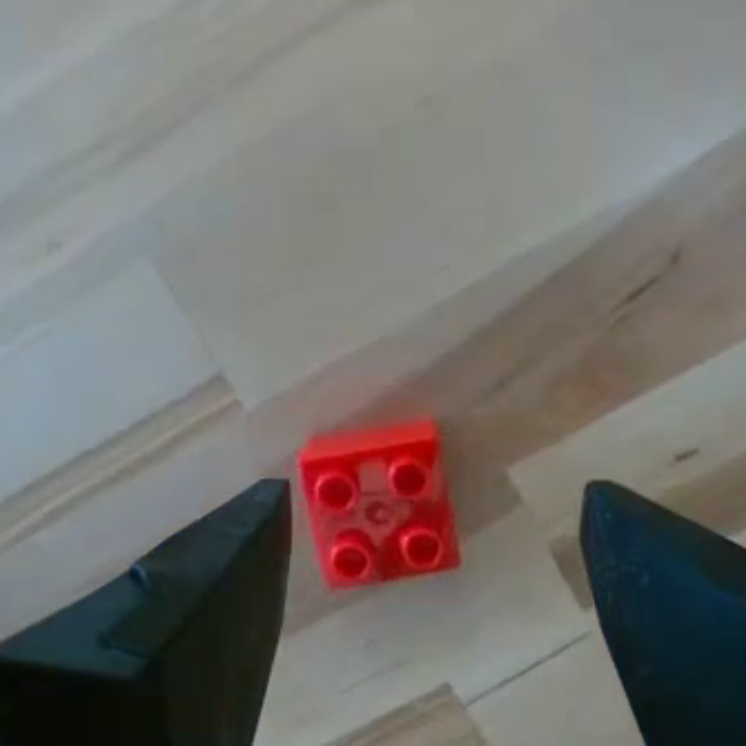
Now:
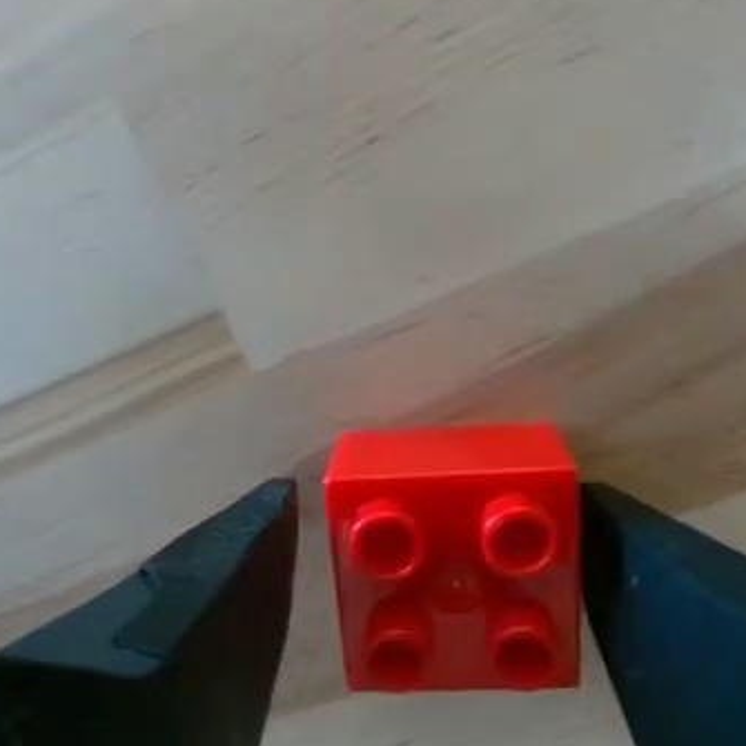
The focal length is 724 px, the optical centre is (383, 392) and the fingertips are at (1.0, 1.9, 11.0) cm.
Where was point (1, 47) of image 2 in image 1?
[77, 237]
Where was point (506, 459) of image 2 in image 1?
[400, 437]
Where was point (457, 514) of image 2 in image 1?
[374, 469]
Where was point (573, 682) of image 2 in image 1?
[457, 563]
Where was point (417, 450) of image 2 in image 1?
[350, 438]
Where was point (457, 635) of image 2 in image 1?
[383, 543]
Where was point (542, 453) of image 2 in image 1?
[420, 431]
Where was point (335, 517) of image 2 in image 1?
[306, 482]
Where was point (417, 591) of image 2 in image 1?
[360, 519]
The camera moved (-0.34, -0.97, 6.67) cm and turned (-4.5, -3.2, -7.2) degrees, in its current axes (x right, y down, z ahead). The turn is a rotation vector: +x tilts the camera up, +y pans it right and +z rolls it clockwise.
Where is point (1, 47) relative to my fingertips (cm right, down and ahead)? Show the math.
In image 1: (77, 237)
Lens distortion: small
With the camera's turn undone = (77, 237) rotated by (4.5, 3.2, 7.2) degrees = (143, 145)
Parallax in x = 143 - 1 = 142 px
Pixels from centre = 143 - 383 = -240 px
Depth = (focal length * move right - pixels from centre * move ahead) / parallax = (724 * (-0.34) - (-240) * 6.67) / 142 = (-246.16 - (-1600.8)) / 142 = 1354.64 / 142 = 9.5 cm
Right of the camera = (x - centre x) * depth / focal length = (1 - 383) * 9.5 / 724 = -5.0 cm
Down from the camera = (y - centre y) * depth / focal length = (47 - 392) * 9.5 / 724 = -4.5 cm
Offset = (right, down, depth) - fingertips = (-5.0, -4.5, 9.5) - (1.0, 1.9, 11.0) = (-6.0, -6.4, -1.5) cm
Would closing now pinch that exact spot? no
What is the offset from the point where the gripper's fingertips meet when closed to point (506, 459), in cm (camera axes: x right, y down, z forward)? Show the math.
In image 1: (400, 437)
Lens distortion: small
With the camera's turn undone = (400, 437) rotated by (4.5, 3.2, 7.2) degrees = (438, 385)
Parallax in y = 385 - 459 = -74 px
Pixels from centre = 385 - 392 = -7 px
Depth = (focal length * move down - pixels from centre * move ahead) / parallax = (724 * (-0.97) - (-7) * 6.67) / (-74) = (-702.28 - (-46.69)) / (-74) = -655.59 / (-74) = 8.9 cm
Right of the camera = (x - centre x) * depth / focal length = (506 - 383) * 8.9 / 724 = 1.5 cm
Down from the camera = (y - centre y) * depth / focal length = (459 - 392) * 8.9 / 724 = 0.8 cm
Offset = (right, down, depth) - fingertips = (1.5, 0.8, 8.9) - (1.0, 1.9, 11.0) = (0.5, -1.1, -2.1) cm
Would closing now pinch that exact spot? maybe
